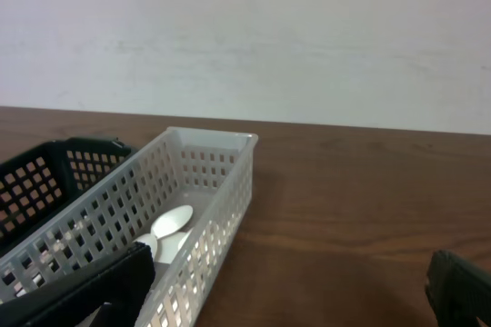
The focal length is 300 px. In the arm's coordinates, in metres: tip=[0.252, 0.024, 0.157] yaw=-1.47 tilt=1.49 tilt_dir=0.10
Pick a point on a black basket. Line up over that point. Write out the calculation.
Black basket: pixel (47, 175)
Spot straight below the gripper: below the picture
Gap right in the picture ≈ -0.289 m
Gap up in the picture ≈ 0.227 m
Picture right, in the arm's axes = (cos(yaw), sin(yaw)) = (cos(-1.47), sin(-1.47)) = (0.101, -0.995)
Picture up, in the arm's axes = (-sin(yaw), cos(yaw)) = (0.995, 0.101)
Move = gap right · picture right + gap up · picture up = -0.289 · (0.101, -0.995) + 0.227 · (0.995, 0.101) = (0.197, 0.310) m
Target = tip + move = (0.252, 0.024) + (0.197, 0.310) = (0.449, 0.334) m
Distance to move = √(0.197² + 0.310²) = 0.367 m
Lined up to begin with (within 0.02 m)? 0.367 ≥ 0.02, so no
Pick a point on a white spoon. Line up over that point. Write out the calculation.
White spoon: pixel (170, 222)
Spot straight below the gripper: below the picture
Gap right in the picture ≈ -0.145 m
Gap up in the picture ≈ 0.203 m
Picture right, in the arm's axes = (cos(yaw), sin(yaw)) = (cos(-1.47), sin(-1.47)) = (0.101, -0.995)
Picture up, in the arm's axes = (-sin(yaw), cos(yaw)) = (0.995, 0.101)
Move = gap right · picture right + gap up · picture up = -0.145 · (0.101, -0.995) + 0.203 · (0.995, 0.101) = (0.187, 0.165) m
Target = tip + move = (0.252, 0.024) + (0.187, 0.165) = (0.439, 0.189) m
Distance to move = √(0.187² + 0.165²) = 0.249 m
Lined up to begin with (within 0.02 m)? 0.249 ≥ 0.02, so no
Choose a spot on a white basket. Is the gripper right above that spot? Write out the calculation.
White basket: pixel (191, 168)
Spot straight below the gripper: below the picture
Gap right in the picture ≈ -0.134 m
Gap up in the picture ≈ 0.273 m
Picture right, in the arm's axes = (cos(yaw), sin(yaw)) = (cos(-1.47), sin(-1.47)) = (0.101, -0.995)
Picture up, in the arm's axes = (-sin(yaw), cos(yaw)) = (0.995, 0.101)
Move = gap right · picture right + gap up · picture up = -0.134 · (0.101, -0.995) + 0.273 · (0.995, 0.101) = (0.258, 0.161) m
Target = tip + move = (0.252, 0.024) + (0.258, 0.161) = (0.510, 0.185) m
Distance to move = √(0.258² + 0.161²) = 0.304 m
Lined up (within 0.02 m)? 0.304 ≥ 0.02, so no
